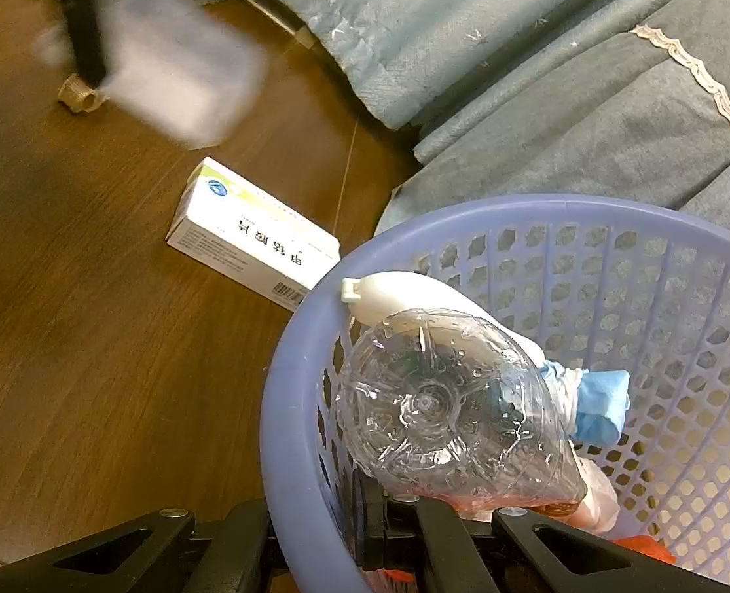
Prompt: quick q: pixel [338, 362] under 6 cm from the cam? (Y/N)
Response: N

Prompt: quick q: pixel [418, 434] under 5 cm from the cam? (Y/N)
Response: N

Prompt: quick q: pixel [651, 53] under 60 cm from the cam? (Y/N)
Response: Y

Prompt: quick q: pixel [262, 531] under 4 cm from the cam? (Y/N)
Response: N

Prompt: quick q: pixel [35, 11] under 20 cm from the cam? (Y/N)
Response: N

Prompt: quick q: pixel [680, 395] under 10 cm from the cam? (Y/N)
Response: N

